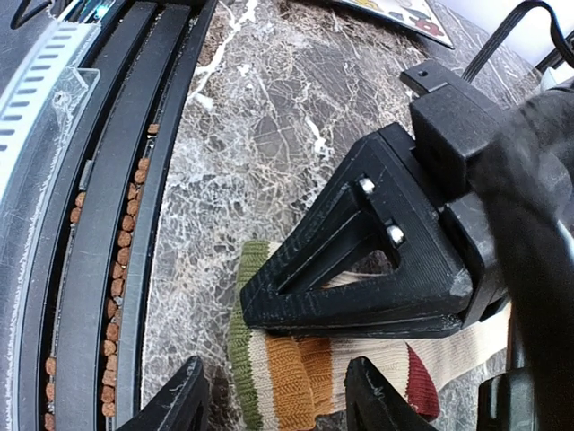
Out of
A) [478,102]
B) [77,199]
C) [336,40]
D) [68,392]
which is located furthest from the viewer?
[336,40]

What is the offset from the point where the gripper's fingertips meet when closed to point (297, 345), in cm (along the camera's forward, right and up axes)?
(2.9, 0.8, -0.3)

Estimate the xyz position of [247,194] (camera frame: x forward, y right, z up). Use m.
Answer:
(0.157, -0.016, 0.011)

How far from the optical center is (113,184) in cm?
13.9

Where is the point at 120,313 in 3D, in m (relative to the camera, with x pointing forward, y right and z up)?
(0.119, -0.070, -0.043)

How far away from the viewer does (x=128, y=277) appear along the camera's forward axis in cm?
12.6

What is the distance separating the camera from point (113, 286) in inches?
4.94

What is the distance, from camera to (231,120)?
6.77 inches

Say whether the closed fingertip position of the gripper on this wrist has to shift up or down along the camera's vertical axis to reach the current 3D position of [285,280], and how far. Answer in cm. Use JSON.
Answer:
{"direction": "up", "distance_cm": 2.8}

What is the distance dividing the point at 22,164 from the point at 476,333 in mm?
290

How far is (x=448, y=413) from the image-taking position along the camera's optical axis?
0.455 ft

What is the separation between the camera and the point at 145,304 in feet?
0.41

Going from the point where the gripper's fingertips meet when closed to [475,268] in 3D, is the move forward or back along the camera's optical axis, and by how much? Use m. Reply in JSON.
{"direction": "back", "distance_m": 0.031}

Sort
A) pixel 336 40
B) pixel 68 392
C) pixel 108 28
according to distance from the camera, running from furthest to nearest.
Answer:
pixel 336 40 > pixel 108 28 > pixel 68 392

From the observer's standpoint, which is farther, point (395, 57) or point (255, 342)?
point (395, 57)

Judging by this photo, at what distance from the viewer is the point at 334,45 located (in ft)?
0.76

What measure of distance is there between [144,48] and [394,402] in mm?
233

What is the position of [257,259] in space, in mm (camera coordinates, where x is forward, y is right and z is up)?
(137, -9, -19)

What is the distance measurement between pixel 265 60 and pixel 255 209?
0.12m

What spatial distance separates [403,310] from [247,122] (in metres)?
0.14

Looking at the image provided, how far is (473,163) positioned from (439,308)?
0.128ft

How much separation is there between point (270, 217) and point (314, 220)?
0.163ft

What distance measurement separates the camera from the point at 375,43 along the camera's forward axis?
25.4 centimetres

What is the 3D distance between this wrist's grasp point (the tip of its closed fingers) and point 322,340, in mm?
40

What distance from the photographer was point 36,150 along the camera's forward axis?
0.420 feet

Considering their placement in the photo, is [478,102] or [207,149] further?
[207,149]

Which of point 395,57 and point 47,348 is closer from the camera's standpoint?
point 47,348
